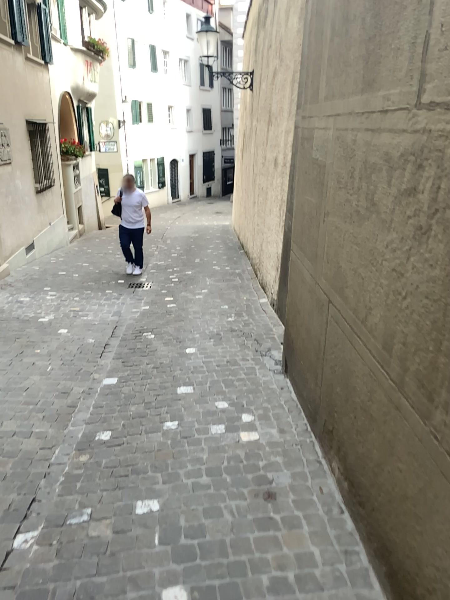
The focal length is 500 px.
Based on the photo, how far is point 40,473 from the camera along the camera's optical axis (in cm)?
257

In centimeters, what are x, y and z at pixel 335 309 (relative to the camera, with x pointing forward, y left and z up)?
(250, -56, -8)

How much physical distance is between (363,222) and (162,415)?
1836mm

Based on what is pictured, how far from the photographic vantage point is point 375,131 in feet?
6.27

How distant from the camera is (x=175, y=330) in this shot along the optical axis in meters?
4.88

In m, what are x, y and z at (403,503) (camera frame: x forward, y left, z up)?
(1.62, -0.58, -0.69)

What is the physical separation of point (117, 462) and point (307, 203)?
189 centimetres

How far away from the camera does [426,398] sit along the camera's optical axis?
150 centimetres

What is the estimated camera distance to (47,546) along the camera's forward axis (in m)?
2.07

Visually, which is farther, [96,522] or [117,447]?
[117,447]

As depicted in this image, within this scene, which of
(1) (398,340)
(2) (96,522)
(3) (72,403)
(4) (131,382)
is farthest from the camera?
(4) (131,382)

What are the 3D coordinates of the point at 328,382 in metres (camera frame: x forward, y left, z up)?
(2.64, -0.55, -0.47)

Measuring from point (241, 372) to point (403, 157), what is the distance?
96.2 inches

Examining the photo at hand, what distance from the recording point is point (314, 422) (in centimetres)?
295

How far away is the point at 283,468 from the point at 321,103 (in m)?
2.00

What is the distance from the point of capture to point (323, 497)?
7.62 feet

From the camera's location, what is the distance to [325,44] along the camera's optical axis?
273 cm

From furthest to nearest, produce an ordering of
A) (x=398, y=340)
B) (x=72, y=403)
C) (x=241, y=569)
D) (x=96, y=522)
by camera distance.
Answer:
1. (x=72, y=403)
2. (x=96, y=522)
3. (x=241, y=569)
4. (x=398, y=340)

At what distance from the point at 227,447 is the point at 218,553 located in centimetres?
80

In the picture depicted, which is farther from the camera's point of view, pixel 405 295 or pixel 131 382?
pixel 131 382

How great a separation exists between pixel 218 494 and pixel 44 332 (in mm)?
3088

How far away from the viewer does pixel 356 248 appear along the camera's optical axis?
215 centimetres
